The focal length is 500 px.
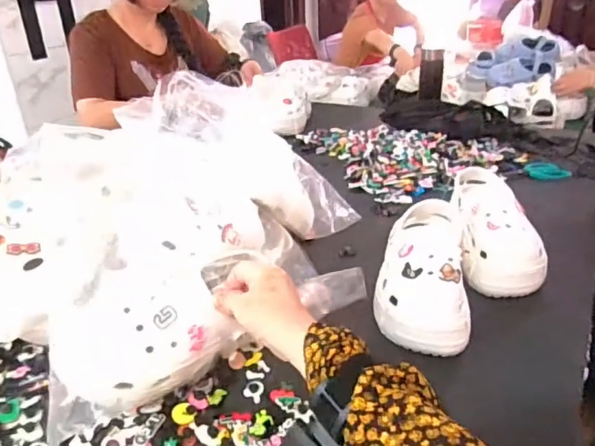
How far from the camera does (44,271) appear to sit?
567mm

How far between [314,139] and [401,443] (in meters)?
1.08

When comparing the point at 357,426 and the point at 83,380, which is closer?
the point at 357,426

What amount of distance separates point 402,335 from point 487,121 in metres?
0.93

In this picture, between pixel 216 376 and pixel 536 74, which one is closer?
pixel 216 376

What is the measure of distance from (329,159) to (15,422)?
87.8 cm

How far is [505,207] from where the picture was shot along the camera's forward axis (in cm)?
74.8

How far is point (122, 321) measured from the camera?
0.49 m

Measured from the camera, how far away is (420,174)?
112.5cm

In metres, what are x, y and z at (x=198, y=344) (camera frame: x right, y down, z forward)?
(-0.101, 0.123, 0.510)

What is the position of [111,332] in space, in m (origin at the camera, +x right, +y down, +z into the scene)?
(-0.181, 0.106, 0.490)

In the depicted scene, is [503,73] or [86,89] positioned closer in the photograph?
[86,89]

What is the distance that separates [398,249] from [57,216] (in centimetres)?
42.8

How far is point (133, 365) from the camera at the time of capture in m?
0.49

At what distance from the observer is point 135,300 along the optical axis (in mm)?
499

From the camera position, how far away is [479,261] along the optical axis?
70.2cm

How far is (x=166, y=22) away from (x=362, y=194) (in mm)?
892

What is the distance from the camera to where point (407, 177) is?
3.568 ft

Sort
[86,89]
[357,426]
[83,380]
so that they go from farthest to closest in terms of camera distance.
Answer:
[86,89], [83,380], [357,426]

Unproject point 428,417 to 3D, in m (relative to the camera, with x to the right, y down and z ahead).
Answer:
(0.087, 0.130, 0.337)

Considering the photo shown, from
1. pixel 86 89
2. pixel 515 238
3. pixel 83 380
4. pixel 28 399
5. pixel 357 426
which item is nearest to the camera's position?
pixel 357 426

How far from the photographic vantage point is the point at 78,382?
48.8 centimetres

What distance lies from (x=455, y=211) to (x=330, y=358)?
470 mm
